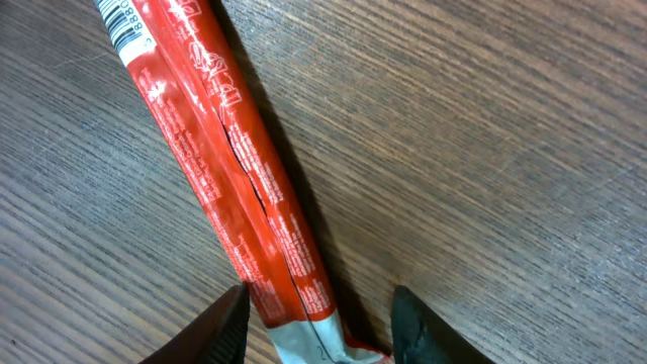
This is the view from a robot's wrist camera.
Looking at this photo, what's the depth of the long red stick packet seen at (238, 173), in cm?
8.8 cm.
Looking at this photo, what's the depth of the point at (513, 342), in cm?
9.1 cm.
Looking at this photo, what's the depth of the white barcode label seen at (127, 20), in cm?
8.4 cm.
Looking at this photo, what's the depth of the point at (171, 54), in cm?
8.4 cm.
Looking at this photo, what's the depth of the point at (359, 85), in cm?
8.4 cm.
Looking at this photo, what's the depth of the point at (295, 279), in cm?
9.1 cm.
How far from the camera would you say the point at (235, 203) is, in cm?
9.1 cm.
